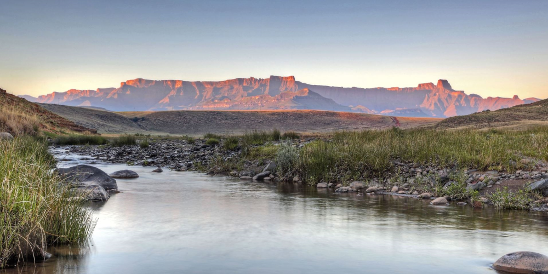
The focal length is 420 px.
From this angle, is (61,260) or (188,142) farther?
(188,142)

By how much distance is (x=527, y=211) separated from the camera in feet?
31.3

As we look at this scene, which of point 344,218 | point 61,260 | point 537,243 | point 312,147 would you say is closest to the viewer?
point 61,260

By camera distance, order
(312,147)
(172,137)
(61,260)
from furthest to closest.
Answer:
(172,137), (312,147), (61,260)

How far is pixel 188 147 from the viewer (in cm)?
2706

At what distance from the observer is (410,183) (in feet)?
40.6

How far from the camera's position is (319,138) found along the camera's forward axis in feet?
81.9

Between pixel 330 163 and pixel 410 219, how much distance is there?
18.8ft

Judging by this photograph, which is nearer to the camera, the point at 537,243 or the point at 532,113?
the point at 537,243

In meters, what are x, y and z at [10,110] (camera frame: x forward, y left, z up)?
(29.06, 18.07, 1.82)

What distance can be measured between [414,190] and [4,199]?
9.81 meters

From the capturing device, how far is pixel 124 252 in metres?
6.38

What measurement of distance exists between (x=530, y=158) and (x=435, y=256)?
8144mm

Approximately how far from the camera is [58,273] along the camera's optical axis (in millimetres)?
5293

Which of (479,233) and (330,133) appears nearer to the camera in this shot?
(479,233)

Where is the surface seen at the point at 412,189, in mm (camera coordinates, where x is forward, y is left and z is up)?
(11922, -3894, -1488)

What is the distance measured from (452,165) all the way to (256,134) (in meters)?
12.4

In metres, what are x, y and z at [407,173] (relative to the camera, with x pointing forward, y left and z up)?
(13.09, -4.14, -1.14)

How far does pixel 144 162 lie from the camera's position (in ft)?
69.8

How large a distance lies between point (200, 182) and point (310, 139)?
11859mm

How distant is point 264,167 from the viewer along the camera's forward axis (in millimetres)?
16734

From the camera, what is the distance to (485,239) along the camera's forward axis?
23.8 ft

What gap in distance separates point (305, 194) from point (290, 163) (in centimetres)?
347
